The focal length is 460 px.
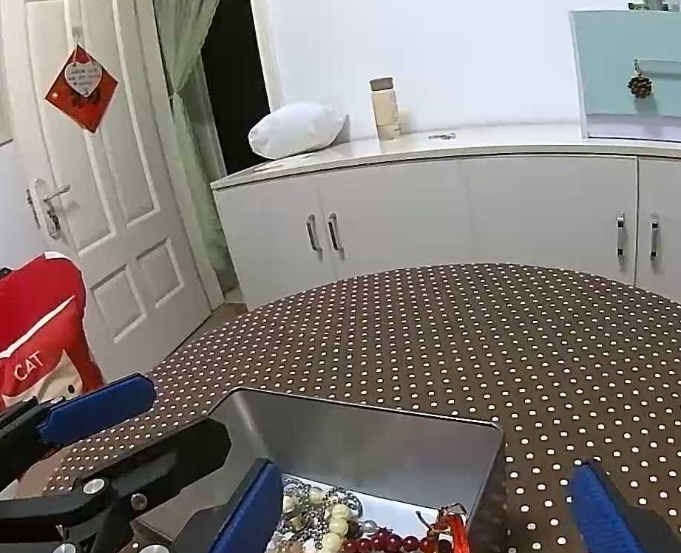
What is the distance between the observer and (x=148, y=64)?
2.045m

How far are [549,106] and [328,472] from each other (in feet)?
4.159

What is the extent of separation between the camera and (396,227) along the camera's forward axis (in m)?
1.079

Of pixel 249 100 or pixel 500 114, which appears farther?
pixel 249 100

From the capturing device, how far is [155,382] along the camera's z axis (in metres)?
0.401

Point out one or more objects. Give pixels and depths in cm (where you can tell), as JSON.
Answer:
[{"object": "brown polka-dot round table", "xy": [612, 384], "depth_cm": 25.0}, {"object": "red-covered chair", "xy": [12, 347]}, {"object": "silver metal tin", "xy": [368, 435], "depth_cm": 19.5}]

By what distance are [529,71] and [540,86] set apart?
0.058 metres

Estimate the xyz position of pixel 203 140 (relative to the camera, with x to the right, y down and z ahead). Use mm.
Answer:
(-772, -760, 2390)

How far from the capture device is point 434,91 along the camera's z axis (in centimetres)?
134.1

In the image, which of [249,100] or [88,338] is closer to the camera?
[88,338]

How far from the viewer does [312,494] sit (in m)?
0.219

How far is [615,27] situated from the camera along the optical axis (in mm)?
707

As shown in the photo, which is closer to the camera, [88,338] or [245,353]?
[245,353]

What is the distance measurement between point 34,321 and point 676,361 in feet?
3.713

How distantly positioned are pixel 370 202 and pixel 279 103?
834mm

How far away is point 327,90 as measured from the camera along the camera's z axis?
1554mm

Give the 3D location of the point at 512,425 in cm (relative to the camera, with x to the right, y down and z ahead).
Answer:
(10.0, 8.6, 24.3)

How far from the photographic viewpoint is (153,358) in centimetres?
205.9
